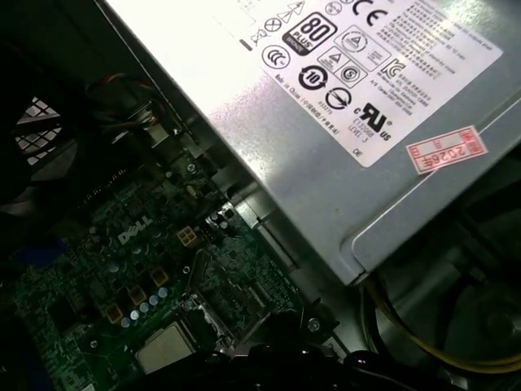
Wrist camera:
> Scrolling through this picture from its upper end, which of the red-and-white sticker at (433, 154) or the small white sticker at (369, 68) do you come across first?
the small white sticker
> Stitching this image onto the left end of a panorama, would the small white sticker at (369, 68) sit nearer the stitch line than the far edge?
yes
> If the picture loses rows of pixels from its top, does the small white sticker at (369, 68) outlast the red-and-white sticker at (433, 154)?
no
